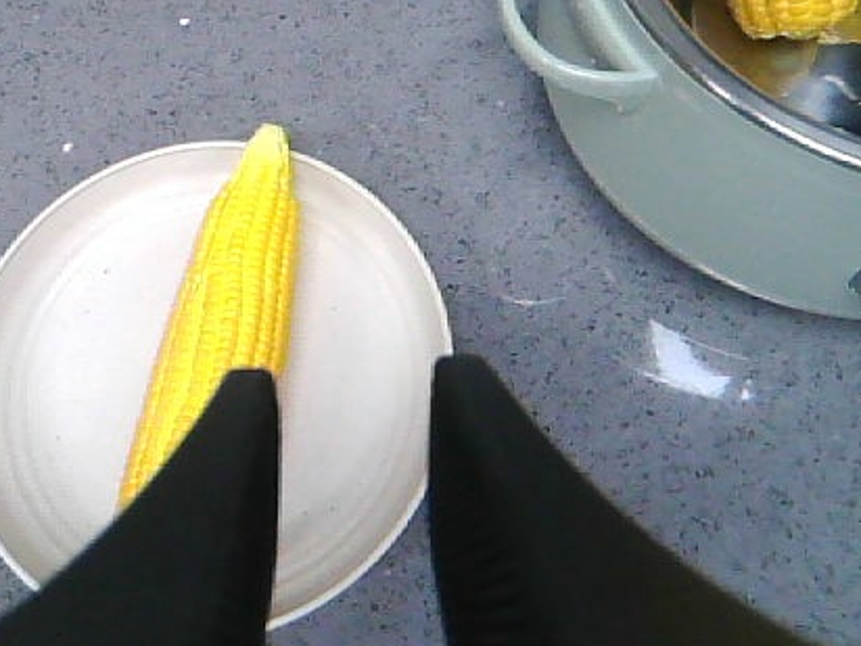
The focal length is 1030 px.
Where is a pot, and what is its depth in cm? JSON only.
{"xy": [859, 182], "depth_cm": 32.3}
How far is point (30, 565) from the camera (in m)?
0.373
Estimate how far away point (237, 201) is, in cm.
41.2
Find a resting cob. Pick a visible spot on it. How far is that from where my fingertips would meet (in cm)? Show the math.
Where the fingertips would meet: pixel (350, 433), depth ≈ 12.0 cm
Resting cob: pixel (228, 325), depth ≈ 38.7 cm
Forward = object depth - fingertip depth = 38.7 - 12.0 = 26.7 cm
Right of the fingertips ≈ -4.5 cm
Down from the fingertips ≈ 2.6 cm
Total distance = √(forward² + right² + down²) = √(26.7² + (-4.5)² + 2.6²) = 27.2 cm
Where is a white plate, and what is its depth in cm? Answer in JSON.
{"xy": [70, 314], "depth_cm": 43.4}
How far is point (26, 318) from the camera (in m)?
0.428
